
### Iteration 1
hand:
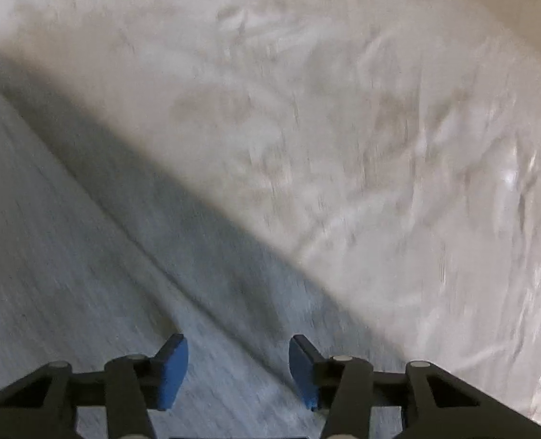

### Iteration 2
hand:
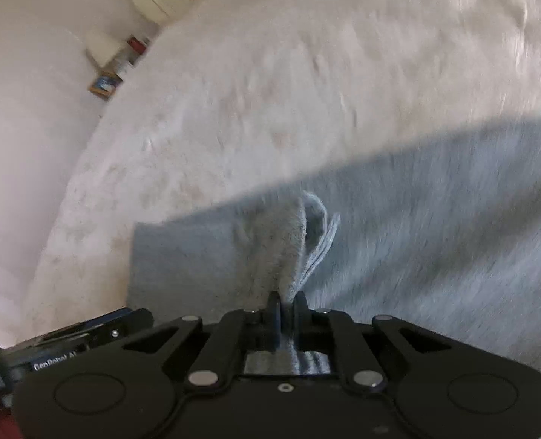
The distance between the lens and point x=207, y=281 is 23 centimeters.
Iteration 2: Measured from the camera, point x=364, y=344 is 7 centimeters away.
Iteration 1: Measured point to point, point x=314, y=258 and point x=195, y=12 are 29 centimeters apart.
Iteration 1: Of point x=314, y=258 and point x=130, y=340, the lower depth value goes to point x=130, y=340.
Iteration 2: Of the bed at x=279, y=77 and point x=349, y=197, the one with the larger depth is the bed at x=279, y=77.
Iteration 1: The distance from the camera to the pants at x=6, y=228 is 16 centimeters.
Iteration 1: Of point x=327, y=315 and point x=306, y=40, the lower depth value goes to point x=327, y=315.
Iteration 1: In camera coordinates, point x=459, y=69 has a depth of 34 centimeters.
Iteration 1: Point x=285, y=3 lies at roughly 35 centimeters from the camera.
